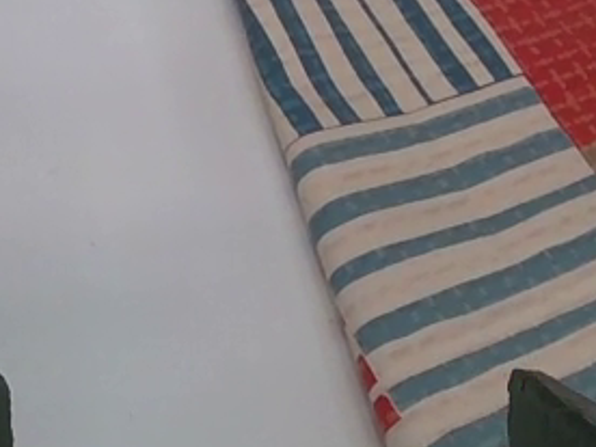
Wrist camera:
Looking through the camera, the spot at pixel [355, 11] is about 40.9 cm away.
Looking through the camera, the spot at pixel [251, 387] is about 30.5 cm away.
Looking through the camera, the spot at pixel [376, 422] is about 30.6 cm away.
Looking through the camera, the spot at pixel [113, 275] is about 31.9 cm away.
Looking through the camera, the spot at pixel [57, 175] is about 33.7 cm away.
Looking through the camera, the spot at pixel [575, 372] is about 32.9 cm away.
